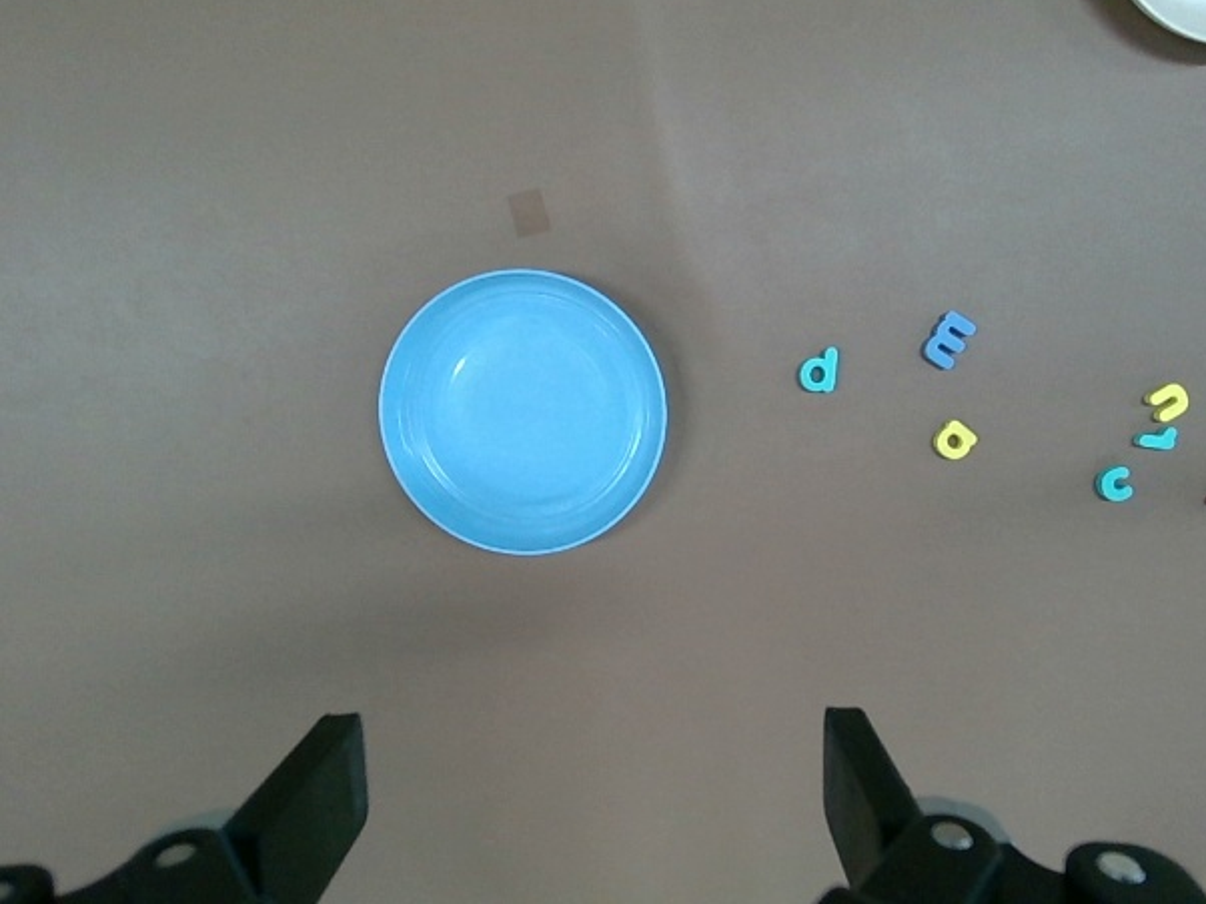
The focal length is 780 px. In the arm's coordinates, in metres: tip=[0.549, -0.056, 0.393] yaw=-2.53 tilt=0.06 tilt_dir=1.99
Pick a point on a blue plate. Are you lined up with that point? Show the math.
Blue plate: pixel (523, 403)
Going straight down, the gripper lands at: (639, 438)
Error right in the image ~ -0.081 m
Error up in the image ~ 0.026 m
Image right, in the arm's axes = (cos(yaw), sin(yaw)) = (cos(-2.53), sin(-2.53)) = (-0.819, -0.574)
Image up, in the arm's axes = (-sin(yaw), cos(yaw)) = (0.574, -0.819)
Move = error right * image right + error up * image up = -0.081 * (-0.819, -0.574) + 0.026 * (0.574, -0.819) = (0.081, 0.025) m
New position = tip + move = (0.549, -0.056) + (0.081, 0.025) = (0.630, -0.031) m
Length of the move = sqrt(0.081**2 + 0.025**2) = 0.085 m
Lined up (within 0.02 m)? 0.085 >= 0.02, so no
